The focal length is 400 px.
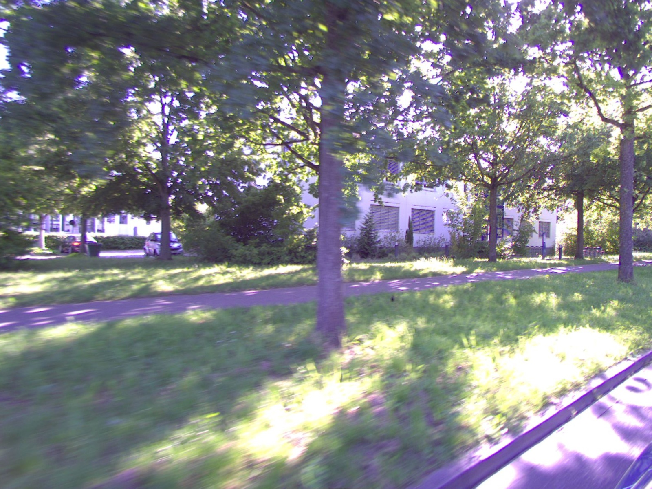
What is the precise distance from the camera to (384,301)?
25.1ft

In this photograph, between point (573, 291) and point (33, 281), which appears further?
point (573, 291)

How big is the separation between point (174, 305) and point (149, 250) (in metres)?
17.4

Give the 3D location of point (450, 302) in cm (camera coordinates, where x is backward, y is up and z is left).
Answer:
(-833, -116, -259)

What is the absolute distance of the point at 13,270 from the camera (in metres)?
12.1

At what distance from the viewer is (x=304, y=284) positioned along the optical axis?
11.0 m

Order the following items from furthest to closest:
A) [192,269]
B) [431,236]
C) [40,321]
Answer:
[431,236] → [192,269] → [40,321]

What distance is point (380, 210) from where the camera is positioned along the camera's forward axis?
27.9m

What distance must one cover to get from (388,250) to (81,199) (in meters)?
17.0

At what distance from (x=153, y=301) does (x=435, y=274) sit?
9.66 metres

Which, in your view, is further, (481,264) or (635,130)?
(481,264)

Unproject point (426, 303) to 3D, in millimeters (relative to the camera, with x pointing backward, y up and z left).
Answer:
(-7946, -1127, -1987)

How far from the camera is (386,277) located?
13072 mm

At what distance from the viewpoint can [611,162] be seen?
71.5 feet

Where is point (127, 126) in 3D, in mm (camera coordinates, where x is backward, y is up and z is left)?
(-5362, 1486, 2582)

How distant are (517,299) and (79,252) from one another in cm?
2088

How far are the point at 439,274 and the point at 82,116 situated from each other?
12.0 meters

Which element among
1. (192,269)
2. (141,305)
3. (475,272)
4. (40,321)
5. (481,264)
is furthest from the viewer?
(481,264)

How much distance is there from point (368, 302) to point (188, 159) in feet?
34.6

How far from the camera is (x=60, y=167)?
50.3 feet

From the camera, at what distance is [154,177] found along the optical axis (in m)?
17.6

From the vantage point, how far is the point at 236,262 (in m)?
16.9

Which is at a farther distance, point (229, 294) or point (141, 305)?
point (229, 294)
